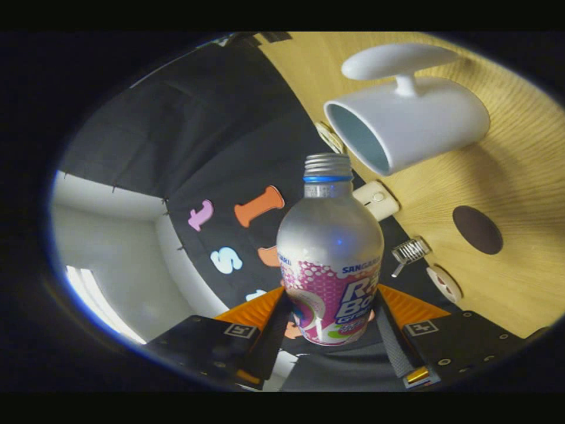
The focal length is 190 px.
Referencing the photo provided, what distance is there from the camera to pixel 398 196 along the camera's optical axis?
0.360m

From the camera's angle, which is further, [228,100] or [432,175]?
[228,100]

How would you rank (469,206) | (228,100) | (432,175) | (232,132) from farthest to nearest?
1. (232,132)
2. (228,100)
3. (432,175)
4. (469,206)

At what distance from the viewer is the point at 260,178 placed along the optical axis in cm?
84.5

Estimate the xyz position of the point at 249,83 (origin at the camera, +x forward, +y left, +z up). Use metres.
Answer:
(0.576, 0.162, 0.559)

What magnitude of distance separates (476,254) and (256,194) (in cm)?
81.7

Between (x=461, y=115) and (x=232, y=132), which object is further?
(x=232, y=132)

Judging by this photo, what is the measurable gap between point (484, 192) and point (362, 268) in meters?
0.143

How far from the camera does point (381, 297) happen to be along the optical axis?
0.105 m

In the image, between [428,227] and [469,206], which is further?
[428,227]

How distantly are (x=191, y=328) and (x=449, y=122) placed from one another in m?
0.182

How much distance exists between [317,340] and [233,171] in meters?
0.878

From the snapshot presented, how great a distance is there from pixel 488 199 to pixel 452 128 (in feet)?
0.339

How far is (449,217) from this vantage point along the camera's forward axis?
193mm

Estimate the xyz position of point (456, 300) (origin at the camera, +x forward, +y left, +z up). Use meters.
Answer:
(0.292, -0.435, -0.267)

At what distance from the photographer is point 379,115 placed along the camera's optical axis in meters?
0.068

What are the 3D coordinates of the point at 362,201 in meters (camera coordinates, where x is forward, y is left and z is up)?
(0.432, -0.191, 0.030)

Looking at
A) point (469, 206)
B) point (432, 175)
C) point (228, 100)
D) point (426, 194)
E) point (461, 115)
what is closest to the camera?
point (461, 115)

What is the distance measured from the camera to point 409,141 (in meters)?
0.070

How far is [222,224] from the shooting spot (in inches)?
37.54

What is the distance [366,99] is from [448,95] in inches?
2.06

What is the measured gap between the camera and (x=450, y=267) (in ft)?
0.966

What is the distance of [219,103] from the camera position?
62.6cm
